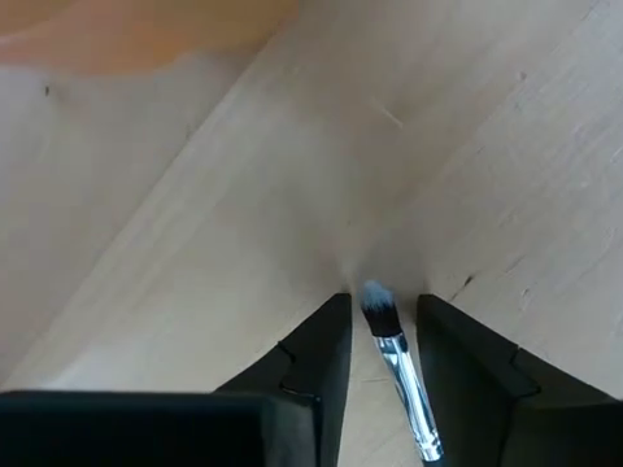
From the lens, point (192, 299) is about 4.2 inches away.
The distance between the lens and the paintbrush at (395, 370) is 4.0 inches.
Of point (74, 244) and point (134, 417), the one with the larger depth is point (74, 244).
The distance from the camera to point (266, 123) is 3.6 inches.
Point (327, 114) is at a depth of 3.5 inches.
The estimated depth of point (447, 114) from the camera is 3.4 inches.
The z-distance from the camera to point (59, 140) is 3.9 inches.
